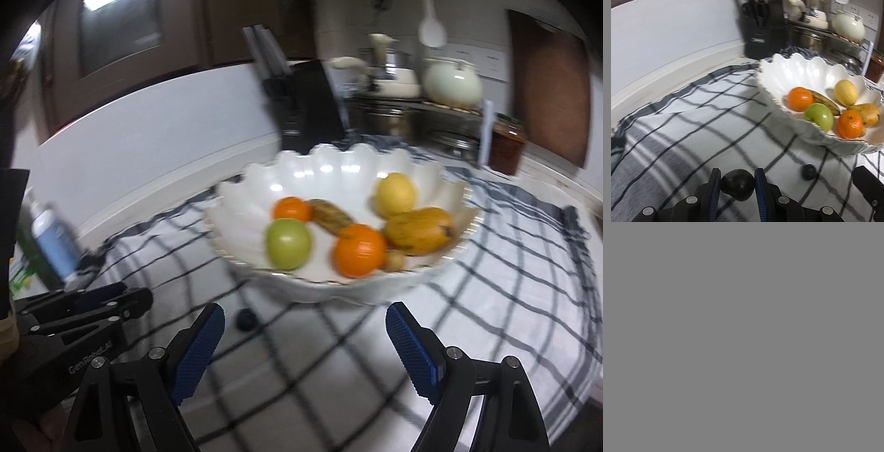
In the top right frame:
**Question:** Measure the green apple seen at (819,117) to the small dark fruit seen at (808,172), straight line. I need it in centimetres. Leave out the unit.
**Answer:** 7.5

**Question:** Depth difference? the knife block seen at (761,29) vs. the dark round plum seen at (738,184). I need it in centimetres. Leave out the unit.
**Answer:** 31.8

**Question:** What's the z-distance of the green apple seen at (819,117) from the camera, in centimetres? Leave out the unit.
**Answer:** 18.7

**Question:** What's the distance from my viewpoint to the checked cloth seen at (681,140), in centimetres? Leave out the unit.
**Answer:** 20.9

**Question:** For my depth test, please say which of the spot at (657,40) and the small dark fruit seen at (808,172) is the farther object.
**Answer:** spot at (657,40)

